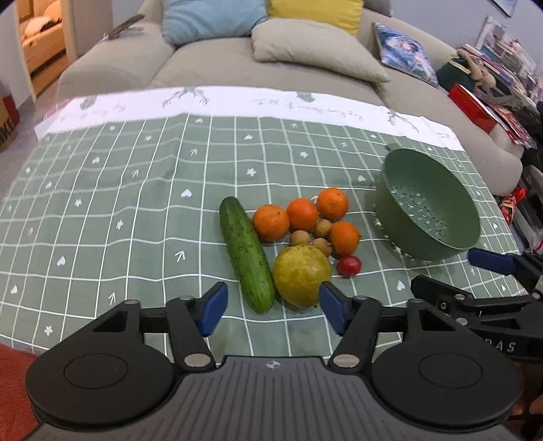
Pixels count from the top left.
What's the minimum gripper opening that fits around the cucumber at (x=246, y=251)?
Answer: 3.8 centimetres.
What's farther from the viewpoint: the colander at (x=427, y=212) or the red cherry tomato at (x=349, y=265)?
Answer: The colander.
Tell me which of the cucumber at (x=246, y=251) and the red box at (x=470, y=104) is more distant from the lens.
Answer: The red box.
